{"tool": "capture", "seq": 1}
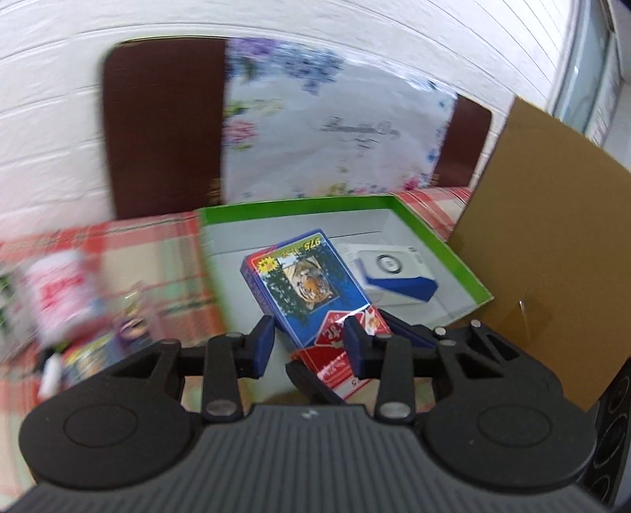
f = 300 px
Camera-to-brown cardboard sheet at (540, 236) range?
9.0 in
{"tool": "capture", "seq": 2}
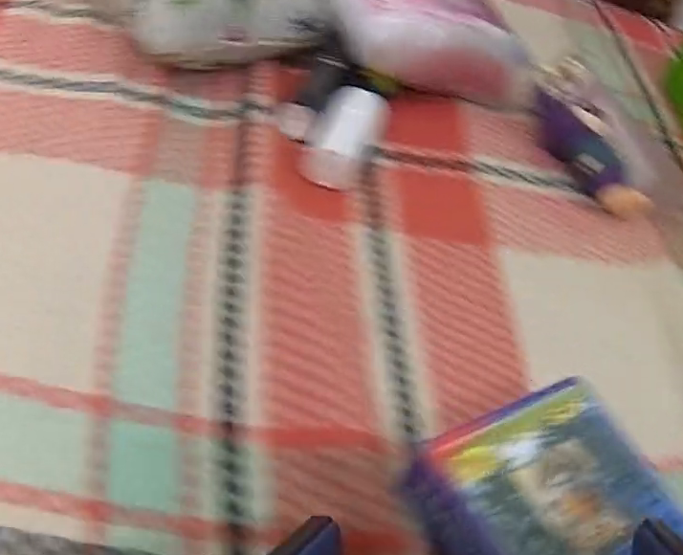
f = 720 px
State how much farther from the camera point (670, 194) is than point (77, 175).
2.9 in
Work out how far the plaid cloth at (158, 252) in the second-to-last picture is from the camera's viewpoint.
12.8 in
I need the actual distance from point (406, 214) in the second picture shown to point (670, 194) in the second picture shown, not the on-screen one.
5.0 in
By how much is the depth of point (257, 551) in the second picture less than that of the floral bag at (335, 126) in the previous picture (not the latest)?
11.1 in
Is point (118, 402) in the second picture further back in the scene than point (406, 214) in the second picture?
no
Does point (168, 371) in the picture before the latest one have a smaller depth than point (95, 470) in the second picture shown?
yes
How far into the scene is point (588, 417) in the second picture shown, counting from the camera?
6.5 in
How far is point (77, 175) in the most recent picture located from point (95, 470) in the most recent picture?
3.8 in
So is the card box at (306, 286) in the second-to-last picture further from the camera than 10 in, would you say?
no
